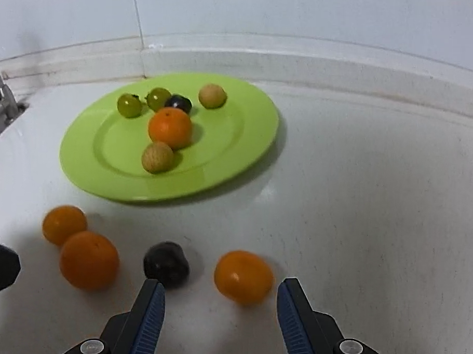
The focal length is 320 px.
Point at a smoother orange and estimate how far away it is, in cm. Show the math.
Location: (243, 275)
Edges: (232, 299), (254, 254)
Size in pixels = sqrt((254 - 232)^2 + (299 - 254)^2) = 50 px
True size: about 2.9 cm
Depth = focal length * true size / size in pixels = 320 * 2.9 / 50 = 18.6 cm
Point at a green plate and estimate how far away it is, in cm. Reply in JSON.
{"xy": [102, 147], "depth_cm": 30.2}
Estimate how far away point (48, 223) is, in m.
0.212
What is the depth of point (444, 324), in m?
0.159
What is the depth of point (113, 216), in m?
0.245
